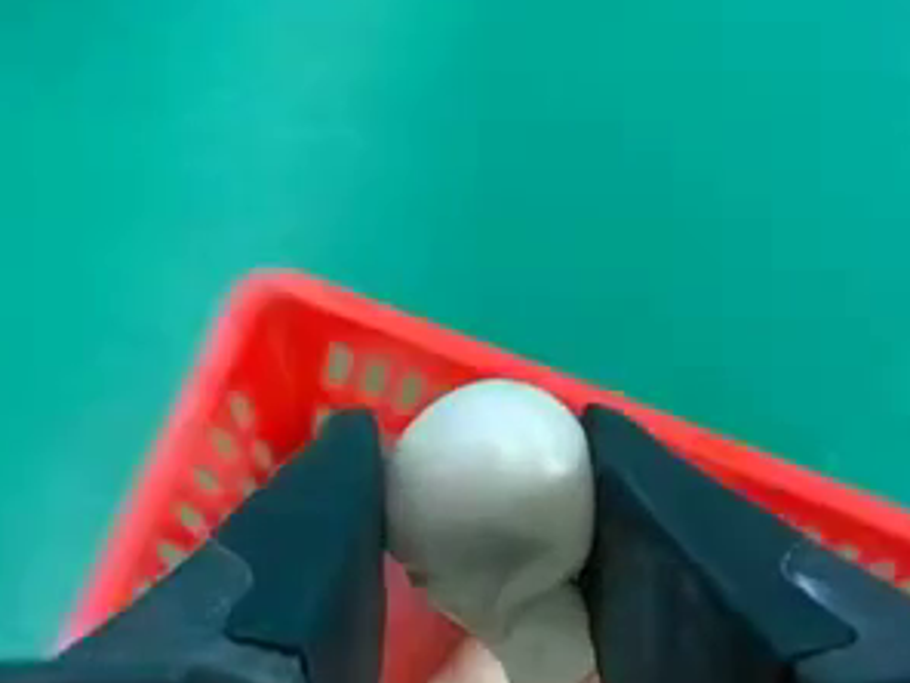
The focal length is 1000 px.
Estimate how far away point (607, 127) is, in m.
0.264
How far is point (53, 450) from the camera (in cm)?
20.4
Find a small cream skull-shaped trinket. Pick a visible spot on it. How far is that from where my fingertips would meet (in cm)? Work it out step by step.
Where the fingertips would meet: at (480, 464), depth ~ 11.0 cm
Small cream skull-shaped trinket: at (490, 484), depth ~ 9.1 cm
Forward = object depth - fingertip depth = 9.1 - 11.0 = -1.9 cm
Right of the fingertips ~ -0.1 cm
Down from the fingertips ~ -0.1 cm
Straight-line distance = sqrt(forward**2 + right**2 + down**2) = sqrt((-1.9)**2 + (-0.1)**2 + (-0.1)**2) = 1.9 cm
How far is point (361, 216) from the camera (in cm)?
24.1
